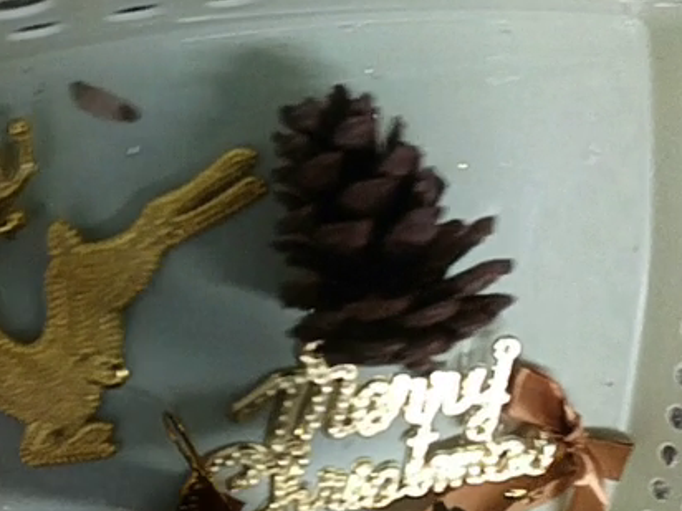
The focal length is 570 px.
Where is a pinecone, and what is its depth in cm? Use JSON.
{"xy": [363, 237], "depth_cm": 8.1}
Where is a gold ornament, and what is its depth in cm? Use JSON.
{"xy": [315, 396], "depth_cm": 12.0}
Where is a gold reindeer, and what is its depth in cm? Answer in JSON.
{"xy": [47, 382], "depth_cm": 10.2}
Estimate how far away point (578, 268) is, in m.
0.14
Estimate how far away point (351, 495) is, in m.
0.13
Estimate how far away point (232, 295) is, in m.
0.11
